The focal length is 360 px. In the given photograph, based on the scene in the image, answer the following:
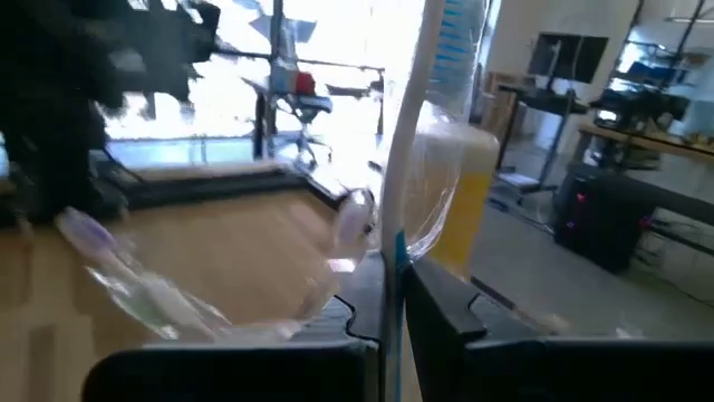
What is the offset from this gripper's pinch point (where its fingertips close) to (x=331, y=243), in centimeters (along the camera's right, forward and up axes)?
(-5.9, 43.1, -4.7)

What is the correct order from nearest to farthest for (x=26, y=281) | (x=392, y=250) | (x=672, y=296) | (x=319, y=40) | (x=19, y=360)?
(x=392, y=250) → (x=19, y=360) → (x=26, y=281) → (x=672, y=296) → (x=319, y=40)

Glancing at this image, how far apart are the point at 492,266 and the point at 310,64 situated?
2429mm

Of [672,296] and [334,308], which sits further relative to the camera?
[672,296]

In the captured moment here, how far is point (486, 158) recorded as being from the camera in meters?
0.335

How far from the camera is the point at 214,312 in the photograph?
37.7 cm

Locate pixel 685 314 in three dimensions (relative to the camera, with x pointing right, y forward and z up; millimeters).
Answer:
(1870, 2078, -667)

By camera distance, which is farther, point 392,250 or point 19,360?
point 19,360

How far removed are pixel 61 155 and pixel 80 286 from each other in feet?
0.635

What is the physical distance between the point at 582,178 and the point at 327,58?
247.4cm

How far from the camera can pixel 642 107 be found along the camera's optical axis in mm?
2677

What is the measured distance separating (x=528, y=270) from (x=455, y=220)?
7.116 ft

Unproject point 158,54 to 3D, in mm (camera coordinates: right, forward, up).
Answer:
(-152, 263, 107)

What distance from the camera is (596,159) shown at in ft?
9.317

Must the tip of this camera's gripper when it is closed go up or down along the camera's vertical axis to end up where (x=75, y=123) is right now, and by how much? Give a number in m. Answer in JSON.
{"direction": "up", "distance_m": 0.117}

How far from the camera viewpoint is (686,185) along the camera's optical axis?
2.763m

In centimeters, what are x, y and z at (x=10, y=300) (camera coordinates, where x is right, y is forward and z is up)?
(-34.4, 34.6, -9.8)

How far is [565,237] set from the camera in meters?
2.636

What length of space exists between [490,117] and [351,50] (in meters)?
1.568

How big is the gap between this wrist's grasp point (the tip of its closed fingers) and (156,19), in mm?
265

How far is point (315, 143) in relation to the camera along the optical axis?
3427mm

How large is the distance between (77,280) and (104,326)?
87 mm

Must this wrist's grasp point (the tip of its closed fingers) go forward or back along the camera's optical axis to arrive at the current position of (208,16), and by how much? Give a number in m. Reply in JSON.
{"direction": "forward", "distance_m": 0.183}

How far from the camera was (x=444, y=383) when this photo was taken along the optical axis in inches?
2.63

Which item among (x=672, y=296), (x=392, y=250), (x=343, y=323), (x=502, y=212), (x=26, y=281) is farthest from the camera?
(x=502, y=212)

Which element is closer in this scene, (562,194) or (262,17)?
(562,194)

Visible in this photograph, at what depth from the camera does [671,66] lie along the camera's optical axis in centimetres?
355.2
